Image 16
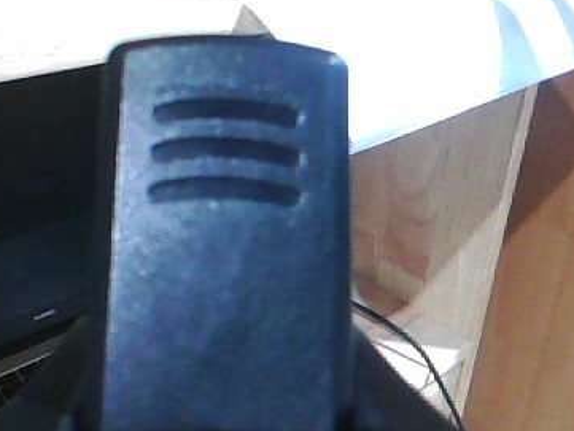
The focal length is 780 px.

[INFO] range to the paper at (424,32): 41.8 cm
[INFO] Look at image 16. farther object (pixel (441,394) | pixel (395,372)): Pixel (441,394)
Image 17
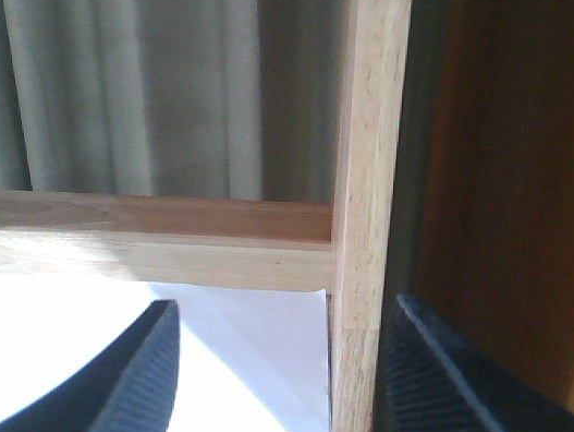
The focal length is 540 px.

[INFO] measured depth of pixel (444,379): 8.7 cm
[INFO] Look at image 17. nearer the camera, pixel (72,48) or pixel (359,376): Pixel (359,376)
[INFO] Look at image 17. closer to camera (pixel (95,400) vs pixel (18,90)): Pixel (95,400)
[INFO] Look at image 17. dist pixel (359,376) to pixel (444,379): 14.7 cm
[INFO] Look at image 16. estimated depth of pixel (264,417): 8.3 cm
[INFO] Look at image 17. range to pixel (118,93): 61.3 cm
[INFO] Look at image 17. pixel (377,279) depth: 21.1 cm
